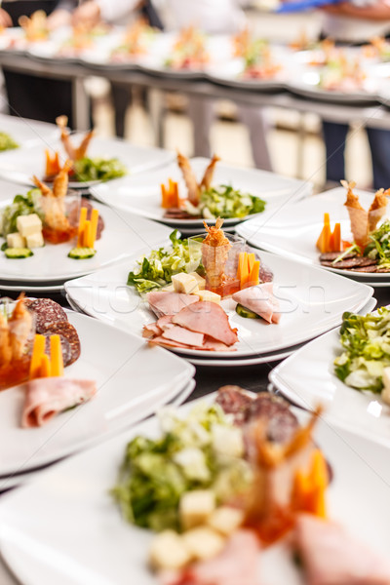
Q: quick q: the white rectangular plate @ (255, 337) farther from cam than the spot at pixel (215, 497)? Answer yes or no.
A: yes
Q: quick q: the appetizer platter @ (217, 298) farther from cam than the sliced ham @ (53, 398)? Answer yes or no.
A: yes
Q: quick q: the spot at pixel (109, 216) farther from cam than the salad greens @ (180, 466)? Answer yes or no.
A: yes
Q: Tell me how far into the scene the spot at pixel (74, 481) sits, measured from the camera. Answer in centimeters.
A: ~77.7 cm
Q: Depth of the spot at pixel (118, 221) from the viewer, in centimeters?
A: ~122.4 cm
